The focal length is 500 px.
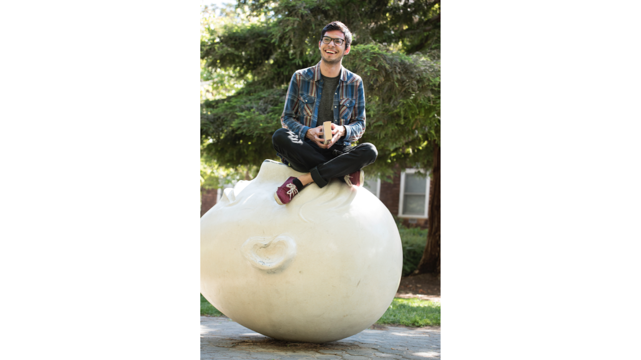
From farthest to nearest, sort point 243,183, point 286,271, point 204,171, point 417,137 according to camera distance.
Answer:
point 204,171
point 417,137
point 243,183
point 286,271

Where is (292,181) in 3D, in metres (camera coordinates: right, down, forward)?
(-0.21, 0.01, 3.65)

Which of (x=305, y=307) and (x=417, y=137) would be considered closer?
(x=305, y=307)

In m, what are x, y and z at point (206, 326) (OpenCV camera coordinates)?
(-1.26, 1.61, 5.45)

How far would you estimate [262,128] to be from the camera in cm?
845

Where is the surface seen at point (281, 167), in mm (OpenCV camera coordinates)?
(-310, -102, 3965)

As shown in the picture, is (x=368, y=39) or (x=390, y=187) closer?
(x=368, y=39)

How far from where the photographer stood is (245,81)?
34.5 ft

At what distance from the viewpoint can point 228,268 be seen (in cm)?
361

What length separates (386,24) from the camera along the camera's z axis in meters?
8.99

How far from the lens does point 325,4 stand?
8180mm

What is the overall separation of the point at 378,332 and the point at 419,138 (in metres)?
5.24

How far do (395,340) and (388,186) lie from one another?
11.3 meters

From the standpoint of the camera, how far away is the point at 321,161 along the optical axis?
12.2 feet

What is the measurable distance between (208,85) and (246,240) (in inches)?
491

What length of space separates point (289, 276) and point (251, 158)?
6764mm

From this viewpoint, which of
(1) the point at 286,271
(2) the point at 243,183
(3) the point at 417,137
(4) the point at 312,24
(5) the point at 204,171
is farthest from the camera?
(5) the point at 204,171

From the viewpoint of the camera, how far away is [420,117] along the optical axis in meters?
7.76

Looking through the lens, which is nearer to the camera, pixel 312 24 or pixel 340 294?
pixel 340 294

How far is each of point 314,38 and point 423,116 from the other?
2304mm

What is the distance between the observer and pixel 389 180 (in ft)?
42.8

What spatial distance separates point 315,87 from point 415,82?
353 centimetres

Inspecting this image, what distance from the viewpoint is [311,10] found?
8211 mm
